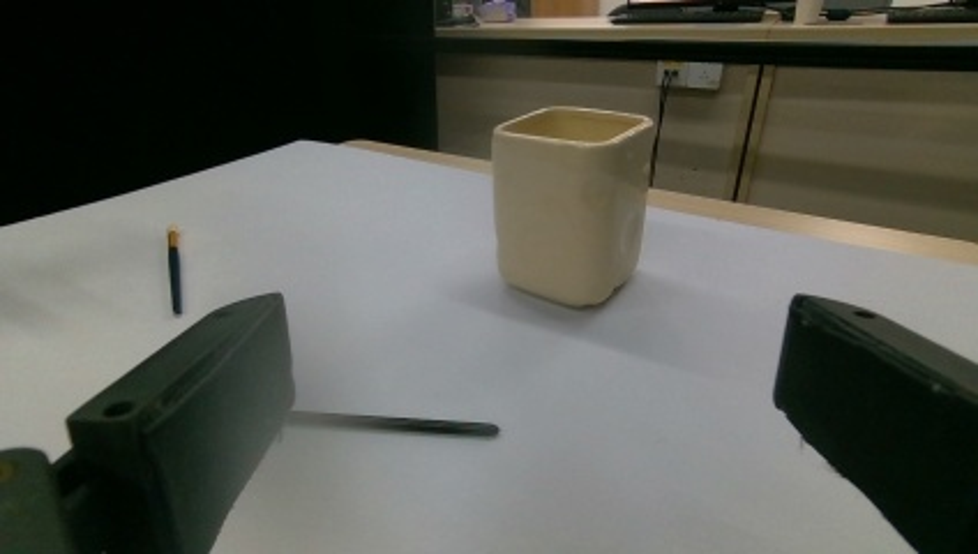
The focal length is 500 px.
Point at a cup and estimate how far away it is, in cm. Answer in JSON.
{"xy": [573, 153], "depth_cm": 27.1}
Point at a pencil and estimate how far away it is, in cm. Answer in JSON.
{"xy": [171, 229], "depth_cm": 44.9}
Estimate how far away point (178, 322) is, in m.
0.336
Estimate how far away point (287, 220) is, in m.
0.480
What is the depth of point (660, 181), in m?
1.544
